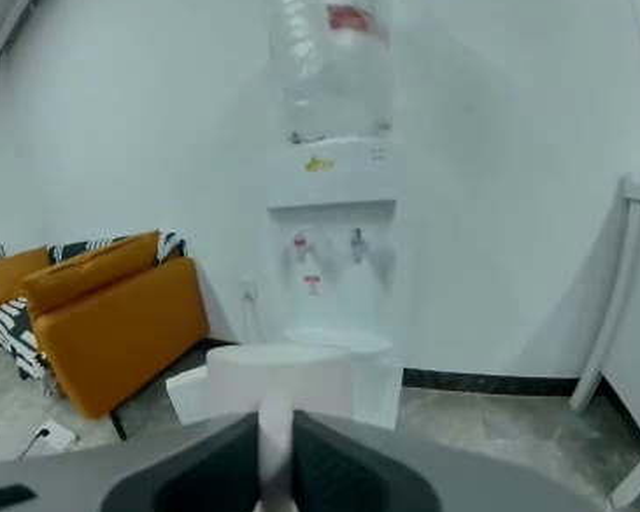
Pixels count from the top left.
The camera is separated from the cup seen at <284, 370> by 11 cm.
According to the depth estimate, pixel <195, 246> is 107 cm from the camera.
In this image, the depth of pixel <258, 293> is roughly 104 cm.
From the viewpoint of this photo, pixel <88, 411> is 57 cm away.
